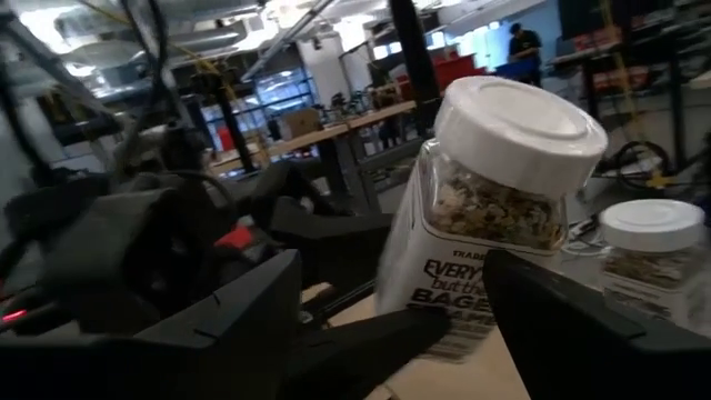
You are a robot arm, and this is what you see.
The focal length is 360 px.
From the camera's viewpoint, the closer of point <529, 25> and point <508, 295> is point <508, 295>.
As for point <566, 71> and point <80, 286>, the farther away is point <566, 71>.
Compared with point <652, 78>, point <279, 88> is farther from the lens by 8.2 feet.
